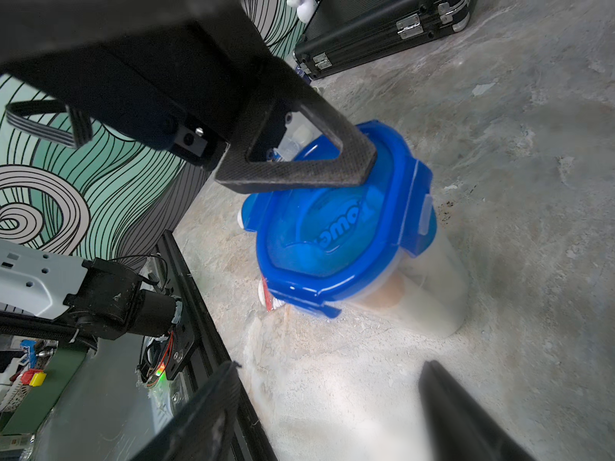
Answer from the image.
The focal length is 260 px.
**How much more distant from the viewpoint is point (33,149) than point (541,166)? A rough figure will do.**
It's 33 centimetres deeper.

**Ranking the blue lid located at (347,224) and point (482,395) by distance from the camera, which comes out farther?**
Point (482,395) sits farther back.

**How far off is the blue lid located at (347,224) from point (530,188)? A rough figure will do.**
Estimated: 19 centimetres.

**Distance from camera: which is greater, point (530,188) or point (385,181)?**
The farther one is point (530,188).

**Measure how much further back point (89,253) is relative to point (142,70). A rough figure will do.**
My estimate is 54 centimetres.

